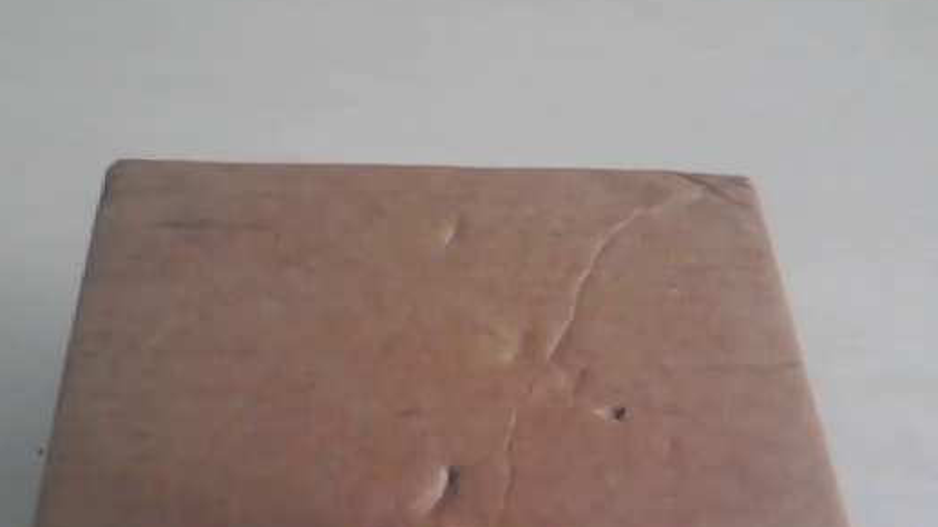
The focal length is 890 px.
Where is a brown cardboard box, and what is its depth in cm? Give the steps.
Location: (310, 344)
Edge pixels: (42, 496), (841, 510)
Span in the image = sqrt((841 - 42)**2 + (510 - 496)**2) = 799 px
True span ~ 13.2 cm
Distance = focal length * true span / span in the image = 890 * 13.2 / 799 = 14.7 cm
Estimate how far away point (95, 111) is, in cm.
31.9
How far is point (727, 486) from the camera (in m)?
0.155
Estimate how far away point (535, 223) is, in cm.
17.9
